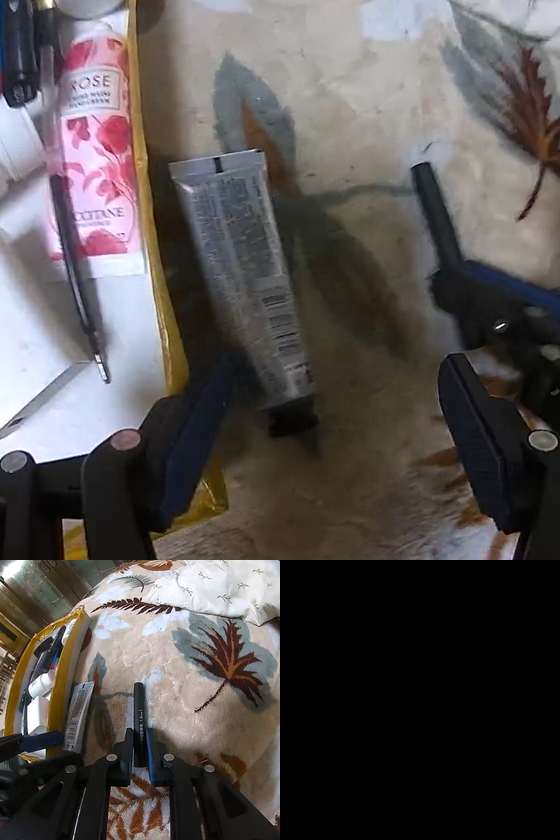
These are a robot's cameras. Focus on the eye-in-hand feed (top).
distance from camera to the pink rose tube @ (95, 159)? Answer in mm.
Around 123 millimetres.
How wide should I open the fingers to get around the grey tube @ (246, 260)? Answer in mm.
Around 27 millimetres.
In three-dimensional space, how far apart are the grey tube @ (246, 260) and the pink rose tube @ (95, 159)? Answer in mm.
Around 65 millimetres.
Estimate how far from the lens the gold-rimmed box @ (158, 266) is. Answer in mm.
Around 107 millimetres.
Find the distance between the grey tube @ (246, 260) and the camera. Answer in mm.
Around 137 millimetres.
